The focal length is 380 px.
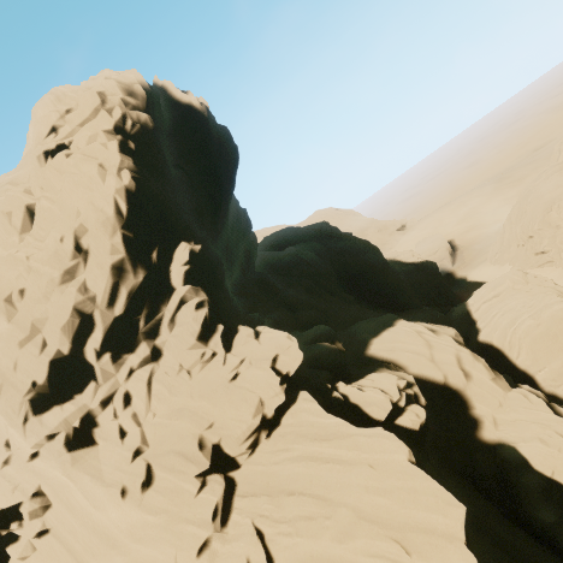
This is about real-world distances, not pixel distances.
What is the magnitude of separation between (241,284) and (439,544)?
74.4 ft

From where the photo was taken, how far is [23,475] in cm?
1663

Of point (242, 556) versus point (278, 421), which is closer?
point (242, 556)

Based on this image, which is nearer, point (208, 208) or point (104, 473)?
point (104, 473)

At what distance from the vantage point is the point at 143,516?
611 inches

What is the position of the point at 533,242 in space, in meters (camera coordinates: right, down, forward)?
(35.93, -5.70, 55.45)

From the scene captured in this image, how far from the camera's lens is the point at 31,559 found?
16.9m

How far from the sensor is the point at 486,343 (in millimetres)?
35006

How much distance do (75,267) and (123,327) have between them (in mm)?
3475

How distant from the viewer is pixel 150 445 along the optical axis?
17383mm

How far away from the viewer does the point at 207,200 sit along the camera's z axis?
949 inches

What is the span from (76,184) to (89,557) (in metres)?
16.1

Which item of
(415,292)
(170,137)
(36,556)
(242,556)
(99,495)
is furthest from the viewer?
(415,292)

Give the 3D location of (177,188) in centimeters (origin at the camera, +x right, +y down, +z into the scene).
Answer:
(-585, -525, 2126)

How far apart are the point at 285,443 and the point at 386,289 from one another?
1240 inches

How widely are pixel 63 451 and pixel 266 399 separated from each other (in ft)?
29.7

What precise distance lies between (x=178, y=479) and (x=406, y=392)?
11586 millimetres

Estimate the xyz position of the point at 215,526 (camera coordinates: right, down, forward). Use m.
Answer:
(-2.51, 9.27, 14.93)

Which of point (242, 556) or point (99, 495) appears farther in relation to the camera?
point (99, 495)

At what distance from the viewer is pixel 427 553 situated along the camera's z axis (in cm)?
1220

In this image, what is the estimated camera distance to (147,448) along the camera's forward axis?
17321 millimetres

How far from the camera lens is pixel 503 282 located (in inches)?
1460

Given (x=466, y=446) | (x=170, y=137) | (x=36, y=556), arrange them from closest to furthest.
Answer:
(x=36, y=556), (x=466, y=446), (x=170, y=137)
